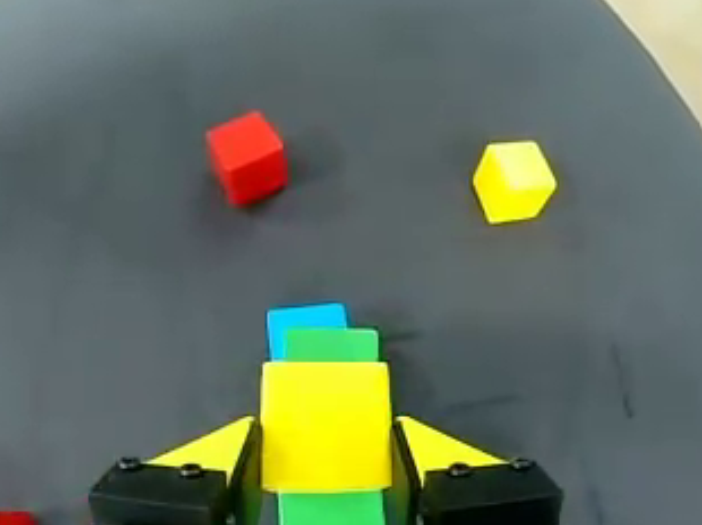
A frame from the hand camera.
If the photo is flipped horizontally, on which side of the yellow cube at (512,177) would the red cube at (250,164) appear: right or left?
right
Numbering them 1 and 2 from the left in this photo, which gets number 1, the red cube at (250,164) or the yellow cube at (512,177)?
the red cube
